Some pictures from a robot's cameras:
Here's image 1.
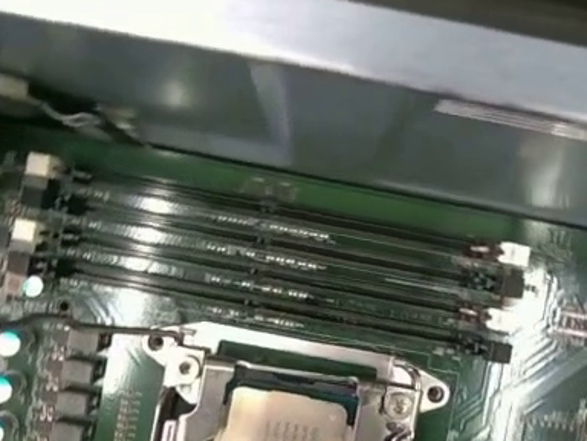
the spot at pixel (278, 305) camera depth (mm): 201
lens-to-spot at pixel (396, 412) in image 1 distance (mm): 193
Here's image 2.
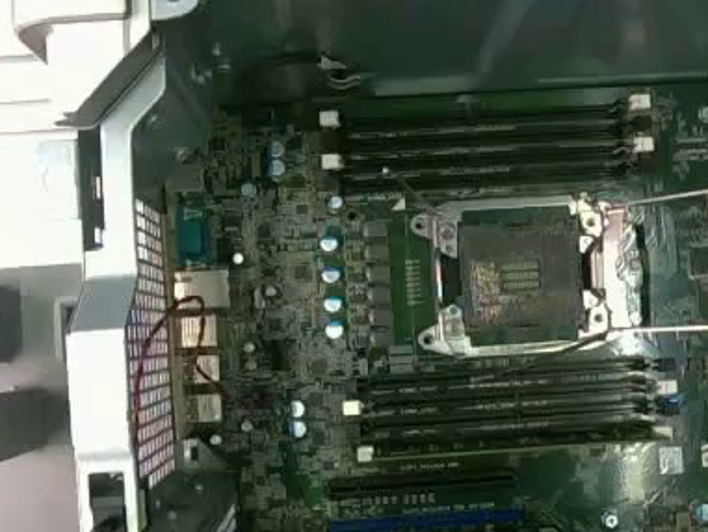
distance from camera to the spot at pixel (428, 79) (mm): 352
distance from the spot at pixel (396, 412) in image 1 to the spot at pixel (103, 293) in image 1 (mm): 105
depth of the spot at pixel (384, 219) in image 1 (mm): 201
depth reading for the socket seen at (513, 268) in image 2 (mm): 357
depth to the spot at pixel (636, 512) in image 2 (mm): 350
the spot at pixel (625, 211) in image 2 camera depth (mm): 360
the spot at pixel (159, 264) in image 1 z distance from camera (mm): 203
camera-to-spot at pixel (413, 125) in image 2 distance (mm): 364
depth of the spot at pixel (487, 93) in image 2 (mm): 366
